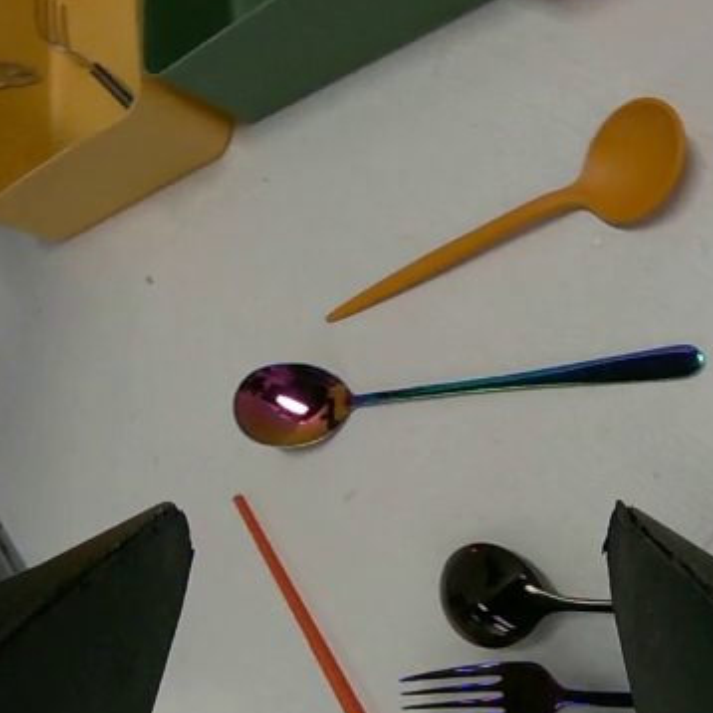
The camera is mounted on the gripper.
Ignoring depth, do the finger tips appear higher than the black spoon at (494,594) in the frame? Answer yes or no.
yes
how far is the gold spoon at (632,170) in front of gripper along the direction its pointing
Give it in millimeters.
167 mm
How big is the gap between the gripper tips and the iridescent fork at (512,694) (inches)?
6.6 in
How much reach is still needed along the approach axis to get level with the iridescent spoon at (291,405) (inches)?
5.8 in
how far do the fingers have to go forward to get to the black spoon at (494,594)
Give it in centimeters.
5.8 cm
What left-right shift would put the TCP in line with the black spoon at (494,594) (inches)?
1.2 in right
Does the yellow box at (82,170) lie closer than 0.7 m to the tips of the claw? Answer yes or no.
yes
